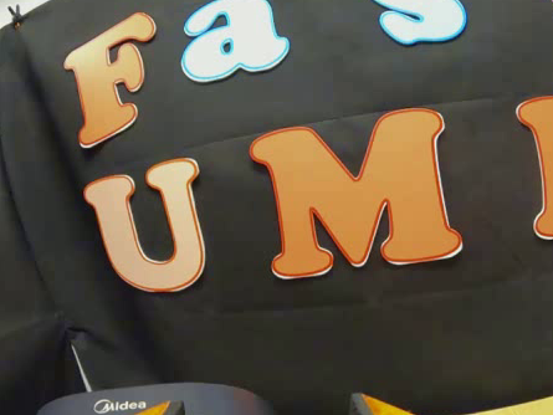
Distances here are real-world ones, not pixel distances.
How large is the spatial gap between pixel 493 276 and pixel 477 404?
1.056 ft

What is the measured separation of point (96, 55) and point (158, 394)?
965mm

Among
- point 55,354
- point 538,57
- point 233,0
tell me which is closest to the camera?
point 538,57

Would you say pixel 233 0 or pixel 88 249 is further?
pixel 88 249

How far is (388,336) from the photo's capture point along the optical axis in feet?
2.299

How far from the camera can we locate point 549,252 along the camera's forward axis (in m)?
0.600

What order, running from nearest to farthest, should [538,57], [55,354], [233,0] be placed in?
[538,57]
[233,0]
[55,354]

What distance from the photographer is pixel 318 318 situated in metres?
0.737

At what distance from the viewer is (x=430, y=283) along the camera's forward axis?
2.200 feet

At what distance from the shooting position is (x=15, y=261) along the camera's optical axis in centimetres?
88.7

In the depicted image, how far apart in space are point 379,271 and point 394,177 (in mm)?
195

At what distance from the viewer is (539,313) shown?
60.7 cm

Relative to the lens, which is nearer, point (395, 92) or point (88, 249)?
point (395, 92)

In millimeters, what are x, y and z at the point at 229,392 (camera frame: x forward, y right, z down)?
(253, -33, 149)

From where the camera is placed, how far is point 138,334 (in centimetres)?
97.8

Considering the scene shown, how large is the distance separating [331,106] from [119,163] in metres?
0.498

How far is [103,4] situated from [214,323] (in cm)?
98.4

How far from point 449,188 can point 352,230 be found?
0.195m

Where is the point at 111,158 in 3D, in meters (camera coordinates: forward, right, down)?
(0.873, -0.388, -0.137)

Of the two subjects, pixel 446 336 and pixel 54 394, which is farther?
pixel 54 394

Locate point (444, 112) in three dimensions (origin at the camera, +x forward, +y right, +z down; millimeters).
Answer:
(646, 299, -196)

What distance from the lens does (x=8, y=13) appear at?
98.6 centimetres

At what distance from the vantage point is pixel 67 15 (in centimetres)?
91.0
